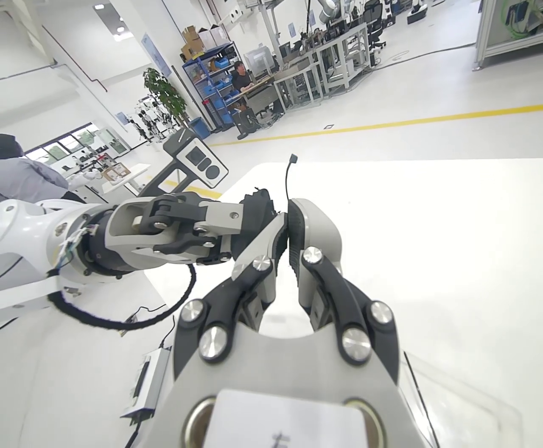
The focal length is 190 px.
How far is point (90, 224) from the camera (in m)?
0.163
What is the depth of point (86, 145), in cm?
491.7
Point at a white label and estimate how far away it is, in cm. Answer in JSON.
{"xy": [244, 419], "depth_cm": 4.3}
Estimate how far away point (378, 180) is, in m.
0.467
